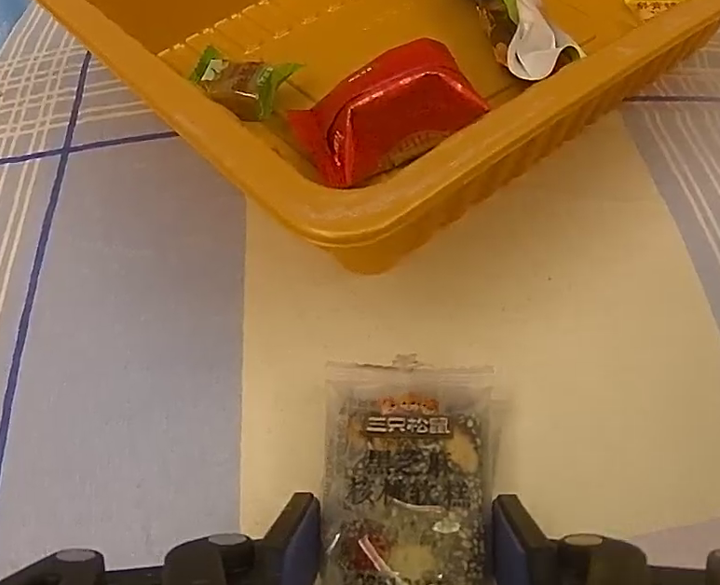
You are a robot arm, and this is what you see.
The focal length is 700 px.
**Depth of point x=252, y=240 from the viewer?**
228 millimetres

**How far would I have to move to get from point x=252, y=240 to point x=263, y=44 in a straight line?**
113 millimetres

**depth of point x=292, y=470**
180 millimetres

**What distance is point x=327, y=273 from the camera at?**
219 millimetres

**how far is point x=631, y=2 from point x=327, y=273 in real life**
206 millimetres

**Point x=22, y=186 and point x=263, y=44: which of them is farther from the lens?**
point x=263, y=44

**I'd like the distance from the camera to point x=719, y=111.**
264 millimetres

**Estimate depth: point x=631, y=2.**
294 millimetres

